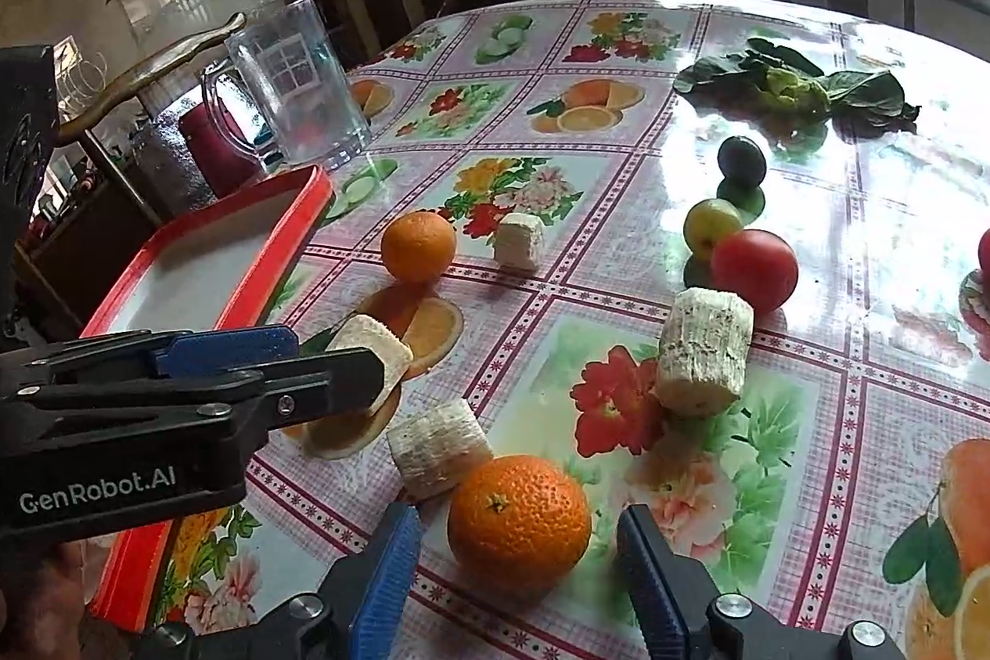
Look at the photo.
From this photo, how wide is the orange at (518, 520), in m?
0.034m
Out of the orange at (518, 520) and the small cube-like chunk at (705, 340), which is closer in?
The orange
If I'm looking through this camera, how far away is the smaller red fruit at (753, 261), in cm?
14.8cm
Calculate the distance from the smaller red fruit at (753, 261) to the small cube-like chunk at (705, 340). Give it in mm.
43mm
